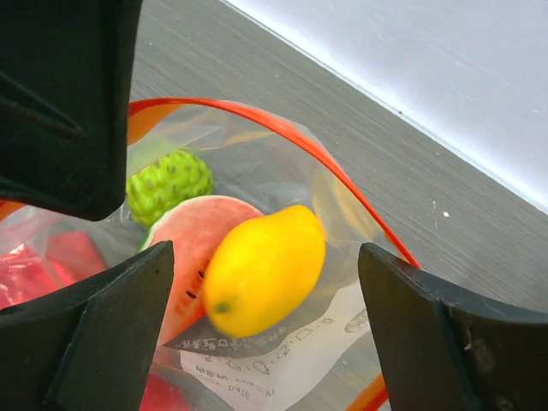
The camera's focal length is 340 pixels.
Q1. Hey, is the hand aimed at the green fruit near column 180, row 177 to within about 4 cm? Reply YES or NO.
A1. NO

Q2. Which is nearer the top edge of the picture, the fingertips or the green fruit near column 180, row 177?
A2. the green fruit near column 180, row 177

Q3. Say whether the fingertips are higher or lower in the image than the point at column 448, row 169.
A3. lower

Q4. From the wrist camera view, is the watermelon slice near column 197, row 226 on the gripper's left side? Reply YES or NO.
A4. YES

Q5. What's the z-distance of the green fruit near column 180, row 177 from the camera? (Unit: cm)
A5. 26.9

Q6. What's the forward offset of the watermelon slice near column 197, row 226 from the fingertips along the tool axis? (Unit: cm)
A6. 6.8

